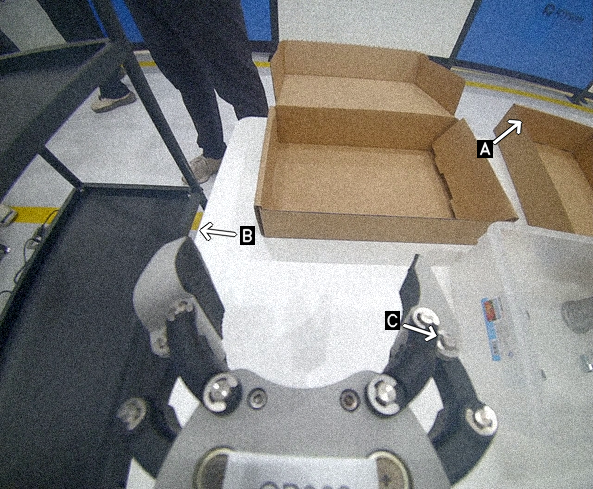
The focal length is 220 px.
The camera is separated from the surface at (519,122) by 371 millimeters.
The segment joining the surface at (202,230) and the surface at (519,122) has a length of 586 millimeters.
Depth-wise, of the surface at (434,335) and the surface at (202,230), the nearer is the surface at (434,335).
